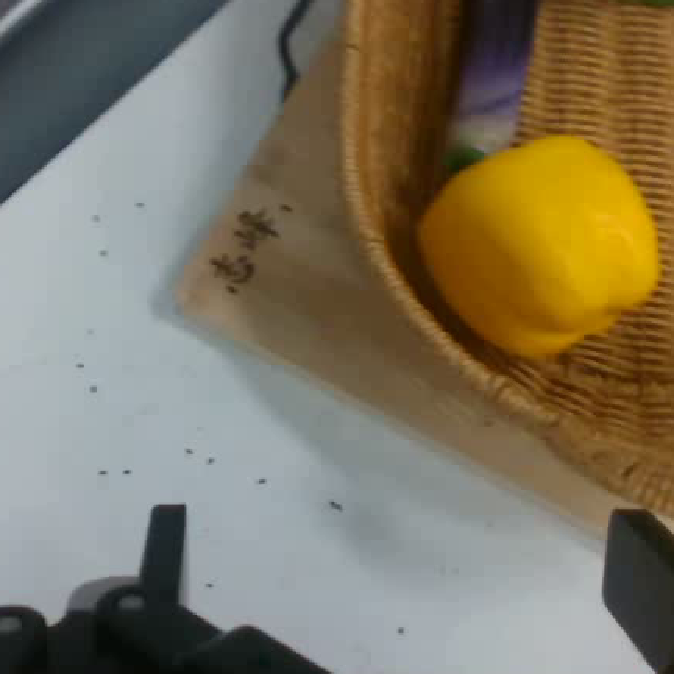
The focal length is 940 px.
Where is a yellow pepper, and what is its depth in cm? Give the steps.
Location: (542, 245)
Endpoints: (491, 154), (591, 336)
Apparent size = √((591 - 491)² + (336 - 154)²) = 208 px
Real size ≈ 8.0 cm
Distance from the camera = focal length · real size / apparent size = 940 · 8.0 / 208 = 36.2 cm
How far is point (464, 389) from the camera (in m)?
0.399
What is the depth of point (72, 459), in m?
0.408
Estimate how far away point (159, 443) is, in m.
0.406
